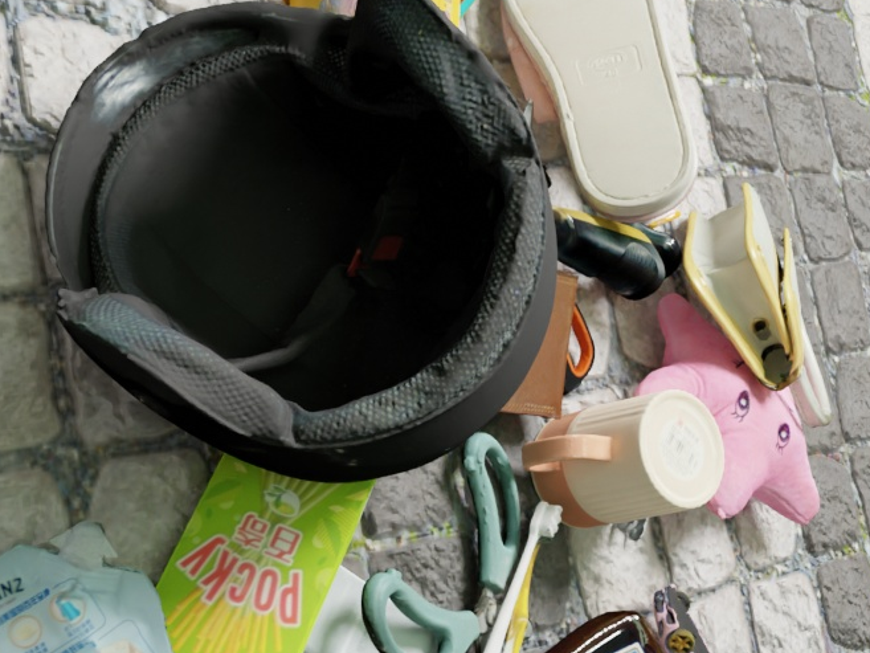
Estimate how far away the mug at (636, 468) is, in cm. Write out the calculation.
Edge pixels: (532, 481), (722, 440)
Actual span ~ 12.9 cm
Apparent span = sqrt((722 - 532)**2 + (481 - 440)**2) = 194 px
Focal length ~ 1220 px
Depth = focal length * actual span / apparent span = 1220 * 12.9 / 194 = 81.1 cm
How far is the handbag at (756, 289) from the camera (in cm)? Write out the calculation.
Edge pixels: (751, 185), (810, 425)
Actual span ~ 19.0 cm
Apparent span = sqrt((810 - 751)**2 + (425 - 185)**2) = 247 px
Depth = focal length * actual span / apparent span = 1220 * 19.0 / 247 = 93.8 cm
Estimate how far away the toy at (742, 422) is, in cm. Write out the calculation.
Edge pixels: (660, 299), (806, 524)
Actual span ~ 20.0 cm
Apparent span = sqrt((806 - 660)**2 + (524 - 299)**2) = 268 px
Depth = focal length * actual span / apparent span = 1220 * 20.0 / 268 = 91.0 cm
